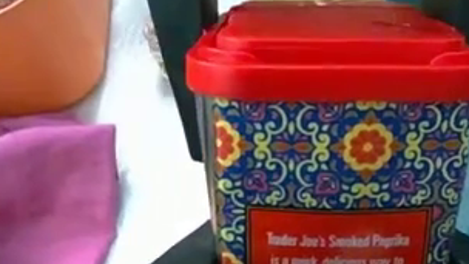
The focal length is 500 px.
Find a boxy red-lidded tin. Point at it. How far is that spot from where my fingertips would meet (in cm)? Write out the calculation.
Where the fingertips would meet: at (322, 244), depth ≈ 11.0 cm
Boxy red-lidded tin: at (340, 88), depth ≈ 6.8 cm
Forward = object depth − fingertip depth = 6.8 − 11.0 = -4.2 cm
Right of the fingertips ≈ -0.1 cm
Down from the fingertips ≈ -2.8 cm
Straight-line distance = √(forward² + right² + down²) = √((-4.2)² + (-0.1)² + (-2.8)²) = 5.0 cm
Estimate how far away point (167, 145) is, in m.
0.399
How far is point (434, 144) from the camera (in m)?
0.070
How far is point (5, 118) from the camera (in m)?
0.400
